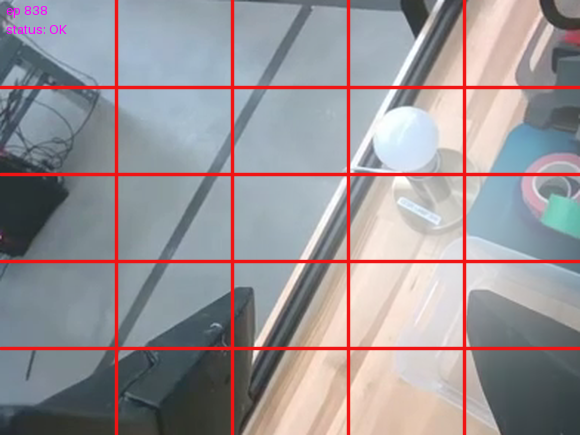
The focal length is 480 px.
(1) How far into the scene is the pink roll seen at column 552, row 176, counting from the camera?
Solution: The pink roll seen at column 552, row 176 sits about 43 centimeters away.
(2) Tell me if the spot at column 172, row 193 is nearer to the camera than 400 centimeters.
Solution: Yes
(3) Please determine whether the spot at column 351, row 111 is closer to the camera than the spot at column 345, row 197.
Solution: No
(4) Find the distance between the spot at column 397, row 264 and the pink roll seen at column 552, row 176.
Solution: I'd say 18 centimeters.
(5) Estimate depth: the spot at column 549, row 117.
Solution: Maybe 37 centimeters.
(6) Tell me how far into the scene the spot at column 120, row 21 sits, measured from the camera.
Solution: 330 centimeters, roughly.
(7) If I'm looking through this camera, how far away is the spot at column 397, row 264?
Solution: Looks like 53 centimeters.
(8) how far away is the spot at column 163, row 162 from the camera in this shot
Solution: That's 245 centimeters.
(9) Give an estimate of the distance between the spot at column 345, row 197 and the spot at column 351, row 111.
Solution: They're about 134 centimeters apart.
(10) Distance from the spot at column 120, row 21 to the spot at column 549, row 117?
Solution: Looks like 344 centimeters.
